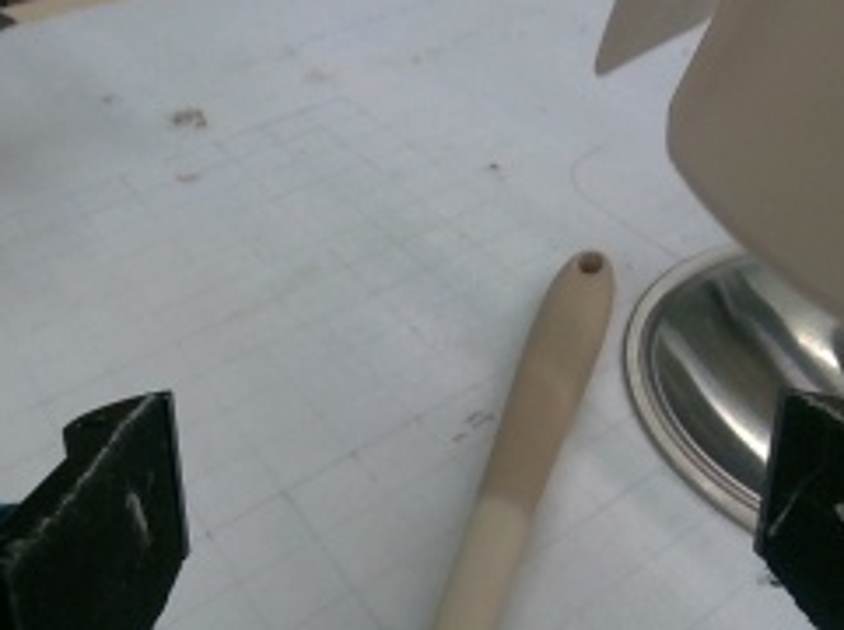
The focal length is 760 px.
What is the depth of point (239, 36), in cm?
44.0
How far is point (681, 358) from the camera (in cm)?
24.6
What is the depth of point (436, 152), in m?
0.35
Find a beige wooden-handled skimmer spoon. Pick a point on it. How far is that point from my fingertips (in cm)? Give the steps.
Where the fingertips would meet: at (453, 448), depth: about 11.2 cm
Beige wooden-handled skimmer spoon: at (502, 512), depth: about 19.6 cm
Forward = object depth - fingertip depth = 19.6 - 11.2 = 8.4 cm
Right of the fingertips: about 1.9 cm
Down from the fingertips: about 2.2 cm
Distance = sqrt(forward^2 + right^2 + down^2) = sqrt(8.4^2 + 1.9^2 + 2.2^2) = 8.9 cm
